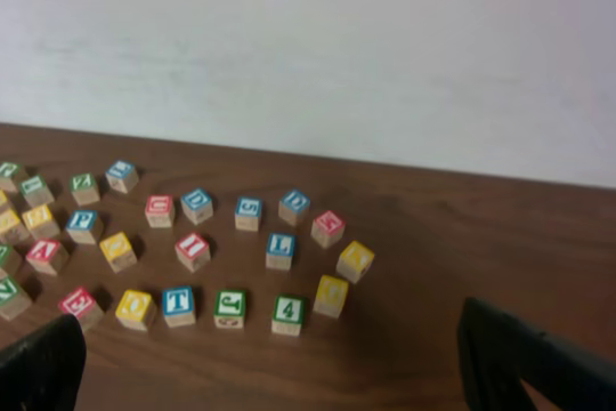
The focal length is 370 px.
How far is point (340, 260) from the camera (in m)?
0.435
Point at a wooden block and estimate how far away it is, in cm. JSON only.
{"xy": [329, 226], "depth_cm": 45.7}
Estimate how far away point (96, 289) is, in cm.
43.5
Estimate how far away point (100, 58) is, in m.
0.515
